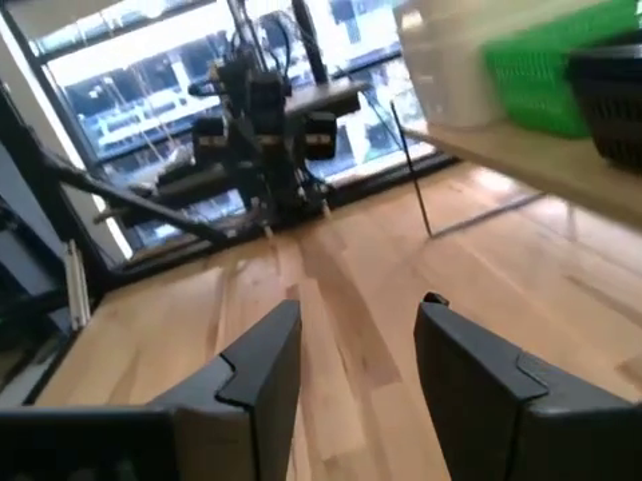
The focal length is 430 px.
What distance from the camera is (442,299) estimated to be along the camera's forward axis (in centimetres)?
43.7

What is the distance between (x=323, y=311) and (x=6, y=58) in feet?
10.05

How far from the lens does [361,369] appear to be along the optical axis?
38.4cm

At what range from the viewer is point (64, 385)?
52.2cm

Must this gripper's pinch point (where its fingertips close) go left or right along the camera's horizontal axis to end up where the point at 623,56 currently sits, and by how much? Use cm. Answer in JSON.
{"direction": "right", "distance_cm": 12.8}

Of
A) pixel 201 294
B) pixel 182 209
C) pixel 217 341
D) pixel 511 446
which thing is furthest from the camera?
pixel 182 209

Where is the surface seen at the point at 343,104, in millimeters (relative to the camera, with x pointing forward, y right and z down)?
(1153, 59, -361)

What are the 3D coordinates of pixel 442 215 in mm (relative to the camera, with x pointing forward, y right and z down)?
(624, 174, -36)

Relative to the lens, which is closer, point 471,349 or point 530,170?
point 471,349

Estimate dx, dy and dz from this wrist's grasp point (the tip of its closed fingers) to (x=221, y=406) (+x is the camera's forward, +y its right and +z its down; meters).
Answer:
(-0.054, -0.023, 0.002)

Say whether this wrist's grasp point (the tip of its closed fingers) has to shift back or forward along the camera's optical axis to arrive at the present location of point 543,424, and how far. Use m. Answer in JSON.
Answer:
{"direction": "back", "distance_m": 0.053}

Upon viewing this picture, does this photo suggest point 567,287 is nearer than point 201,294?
Yes

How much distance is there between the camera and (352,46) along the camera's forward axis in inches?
120.51

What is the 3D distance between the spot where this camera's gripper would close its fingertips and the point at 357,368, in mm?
295

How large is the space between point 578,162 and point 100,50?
316.4 centimetres

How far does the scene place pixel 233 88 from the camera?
0.61m

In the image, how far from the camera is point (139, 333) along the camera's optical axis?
586 millimetres

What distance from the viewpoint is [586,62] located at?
0.729 feet

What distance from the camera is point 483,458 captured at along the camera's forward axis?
7.2cm

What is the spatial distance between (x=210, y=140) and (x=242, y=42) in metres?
0.17

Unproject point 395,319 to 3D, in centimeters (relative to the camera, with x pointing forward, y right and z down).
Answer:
(43.4, 7.4, 8.0)

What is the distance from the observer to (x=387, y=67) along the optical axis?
314.0 cm

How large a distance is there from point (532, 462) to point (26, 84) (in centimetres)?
333.9

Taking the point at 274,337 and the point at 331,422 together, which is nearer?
the point at 274,337

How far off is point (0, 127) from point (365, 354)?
63.5cm

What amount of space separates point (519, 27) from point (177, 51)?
2.89 meters

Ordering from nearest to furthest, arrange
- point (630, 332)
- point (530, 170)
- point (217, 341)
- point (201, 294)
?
point (530, 170), point (630, 332), point (217, 341), point (201, 294)
